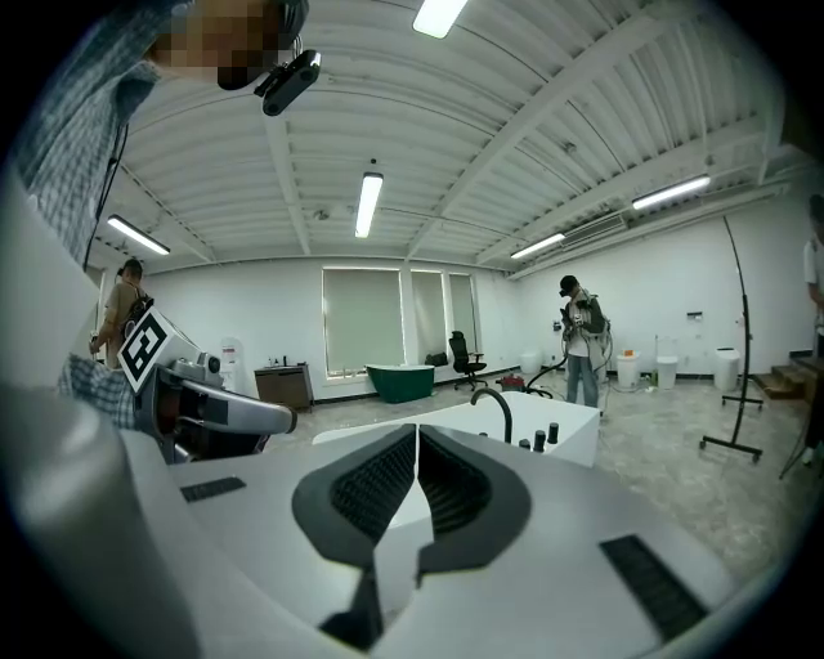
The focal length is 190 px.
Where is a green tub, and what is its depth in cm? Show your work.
Position in the image: (401, 380)
Endpoints: (372, 384), (433, 384)
Size in pixels = 433 - 372 = 61 px
True size ~ 107.7 cm
Distance from the camera = focal length * true size / size in pixels = 190 * 107.7 / 61 = 335.5 cm
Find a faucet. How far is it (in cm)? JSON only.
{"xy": [507, 422], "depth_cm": 60.0}
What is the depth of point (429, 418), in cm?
124.7
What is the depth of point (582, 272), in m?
3.31
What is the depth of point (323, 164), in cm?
155.5
